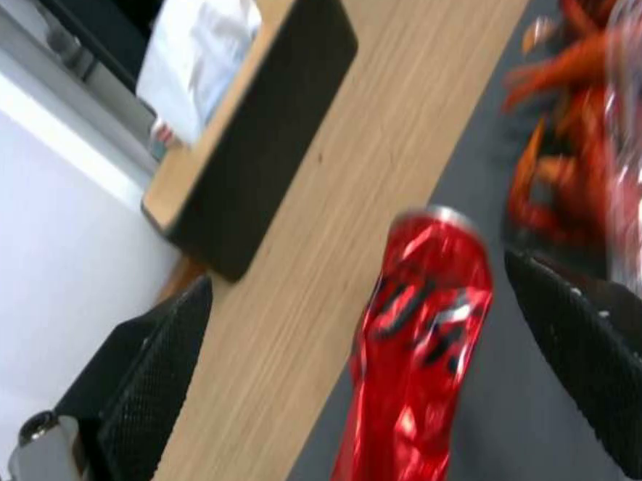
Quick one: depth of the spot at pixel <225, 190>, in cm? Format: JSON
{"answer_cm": 34.2}
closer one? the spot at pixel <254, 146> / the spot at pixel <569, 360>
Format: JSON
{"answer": "spot at pixel <569, 360>"}
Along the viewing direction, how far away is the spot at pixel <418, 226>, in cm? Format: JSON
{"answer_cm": 19.7}
